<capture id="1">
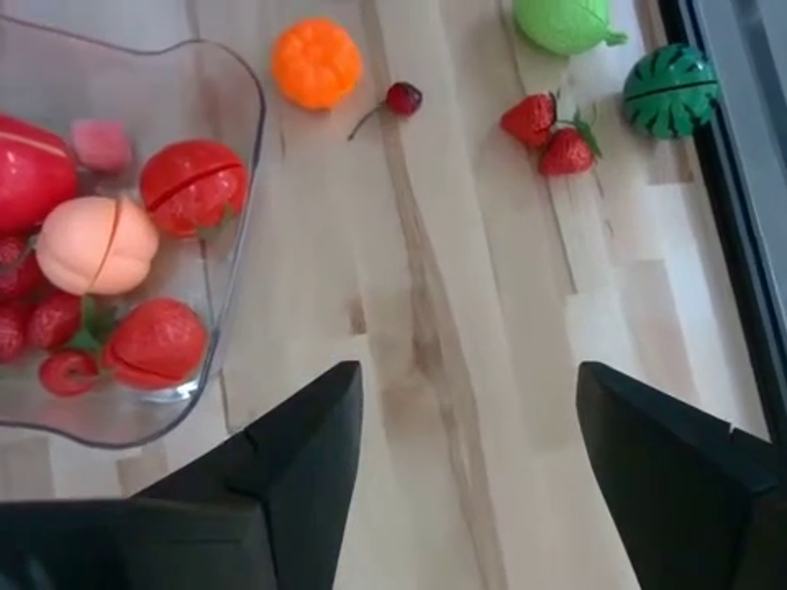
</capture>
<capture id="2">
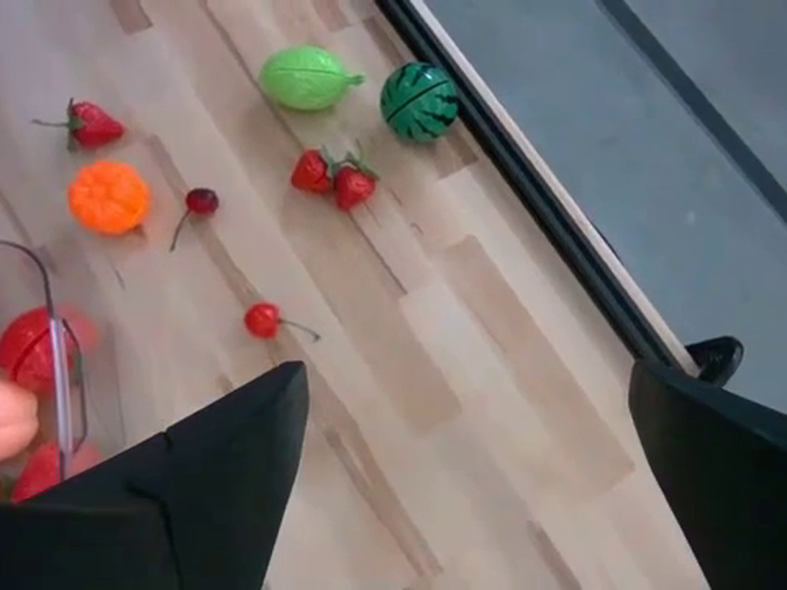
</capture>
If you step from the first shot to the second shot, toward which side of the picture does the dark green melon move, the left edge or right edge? left edge
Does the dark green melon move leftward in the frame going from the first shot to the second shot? yes
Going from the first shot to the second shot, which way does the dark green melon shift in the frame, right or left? left
